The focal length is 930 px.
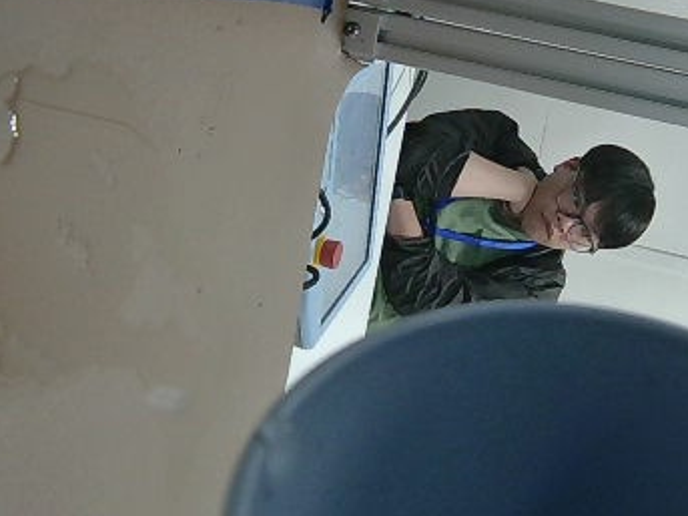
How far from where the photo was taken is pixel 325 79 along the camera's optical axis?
1.880 ft

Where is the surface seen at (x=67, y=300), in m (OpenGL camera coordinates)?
(-0.102, -0.015, -0.359)

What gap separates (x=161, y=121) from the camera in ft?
1.281

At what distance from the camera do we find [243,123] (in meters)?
0.475

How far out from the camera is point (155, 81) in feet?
1.234

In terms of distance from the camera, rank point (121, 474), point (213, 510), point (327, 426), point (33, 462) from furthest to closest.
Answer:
1. point (213, 510)
2. point (121, 474)
3. point (33, 462)
4. point (327, 426)

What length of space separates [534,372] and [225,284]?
363 mm

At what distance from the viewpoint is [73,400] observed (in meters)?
0.385

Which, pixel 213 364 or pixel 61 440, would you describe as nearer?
pixel 61 440

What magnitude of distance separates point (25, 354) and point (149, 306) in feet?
0.295

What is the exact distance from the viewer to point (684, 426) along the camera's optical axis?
6.06 inches

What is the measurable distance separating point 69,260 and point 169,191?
7.5 centimetres

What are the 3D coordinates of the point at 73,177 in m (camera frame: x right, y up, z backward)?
(-0.095, 0.029, -0.340)

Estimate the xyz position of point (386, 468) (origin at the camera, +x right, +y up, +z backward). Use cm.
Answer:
(0.7, -3.5, -15.8)

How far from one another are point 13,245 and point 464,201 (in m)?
1.489

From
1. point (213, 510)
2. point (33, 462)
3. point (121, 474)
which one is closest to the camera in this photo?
point (33, 462)

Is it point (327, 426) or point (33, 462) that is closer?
point (327, 426)

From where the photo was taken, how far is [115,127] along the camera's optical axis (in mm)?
357

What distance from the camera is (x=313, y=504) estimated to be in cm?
15.1

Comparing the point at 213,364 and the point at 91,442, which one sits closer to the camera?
the point at 91,442

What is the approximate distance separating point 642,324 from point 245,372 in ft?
1.460

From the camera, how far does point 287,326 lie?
2.103 feet

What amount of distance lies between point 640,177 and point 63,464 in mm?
1517
